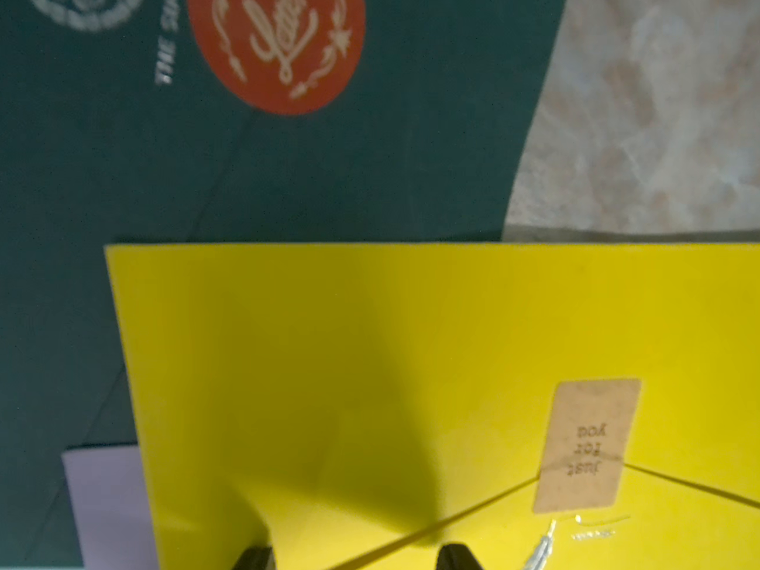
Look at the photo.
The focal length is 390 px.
**The paper at (595, 407) length?**
4cm.

**Tell me how far it is between the paper at (595, 407) and the dark green envelope at (61, 158).**
13cm.

